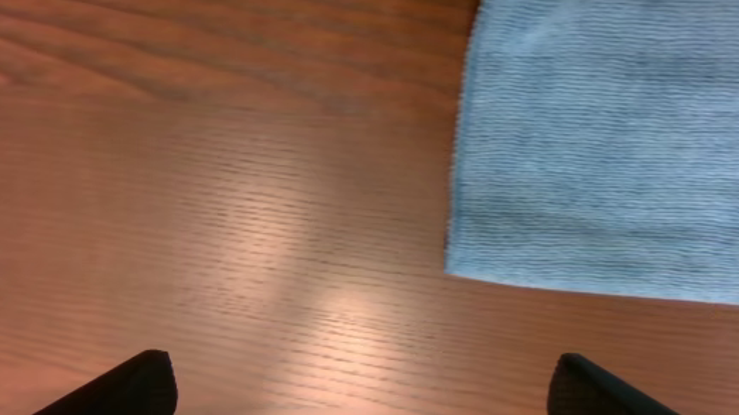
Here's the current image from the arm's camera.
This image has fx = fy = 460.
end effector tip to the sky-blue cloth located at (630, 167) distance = 7.3 inches
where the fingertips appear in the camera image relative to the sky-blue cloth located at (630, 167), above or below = below
